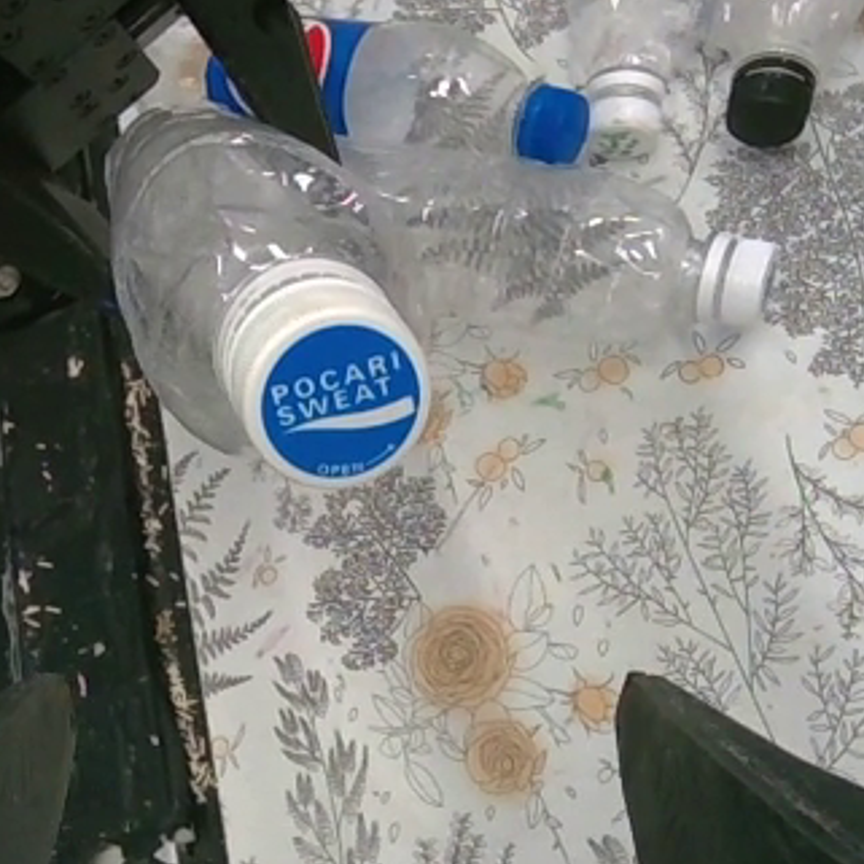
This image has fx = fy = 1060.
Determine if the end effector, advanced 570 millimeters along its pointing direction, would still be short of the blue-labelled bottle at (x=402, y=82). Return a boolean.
false
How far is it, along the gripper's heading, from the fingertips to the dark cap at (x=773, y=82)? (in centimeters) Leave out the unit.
30.7
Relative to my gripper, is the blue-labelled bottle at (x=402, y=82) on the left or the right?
right
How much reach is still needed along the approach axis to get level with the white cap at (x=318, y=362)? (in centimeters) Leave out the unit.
4.0
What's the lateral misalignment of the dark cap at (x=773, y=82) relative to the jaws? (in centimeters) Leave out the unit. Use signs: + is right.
15.6
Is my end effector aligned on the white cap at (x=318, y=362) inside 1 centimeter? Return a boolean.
false
